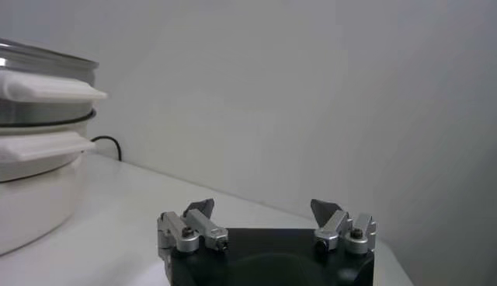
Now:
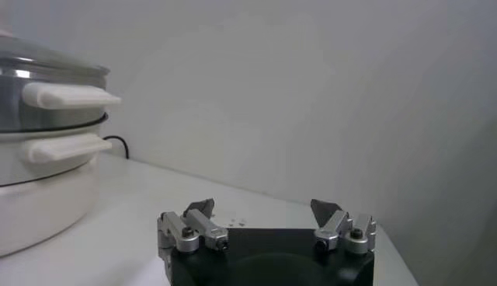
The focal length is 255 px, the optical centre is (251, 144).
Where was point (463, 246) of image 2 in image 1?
[474, 264]
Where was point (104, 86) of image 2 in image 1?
[92, 82]
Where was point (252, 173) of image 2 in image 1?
[250, 180]
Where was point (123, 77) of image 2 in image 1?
[118, 75]
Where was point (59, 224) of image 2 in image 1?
[32, 232]
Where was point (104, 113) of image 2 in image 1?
[91, 110]
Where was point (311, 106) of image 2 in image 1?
[315, 111]
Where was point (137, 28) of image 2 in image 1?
[133, 24]
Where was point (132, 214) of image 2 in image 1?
[118, 222]
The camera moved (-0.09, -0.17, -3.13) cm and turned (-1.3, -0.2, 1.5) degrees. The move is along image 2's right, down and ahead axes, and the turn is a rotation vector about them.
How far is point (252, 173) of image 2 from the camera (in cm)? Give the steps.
In image 1: (250, 180)
Lens distortion: small
Corrected for the turn = (250, 180) rotated by (1.3, 0.2, -1.5) degrees = (252, 174)
Shift in y = 174 − 173 = 1 px, too small to triangulate
Depth ≈ 58.8 cm
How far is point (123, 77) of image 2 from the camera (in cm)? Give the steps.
In image 1: (118, 75)
Lens distortion: small
Corrected for the turn = (118, 75) rotated by (1.3, 0.2, -1.5) degrees = (116, 72)
Shift in x = 116 − 123 = -7 px, too small to triangulate
Depth ≈ 60.7 cm
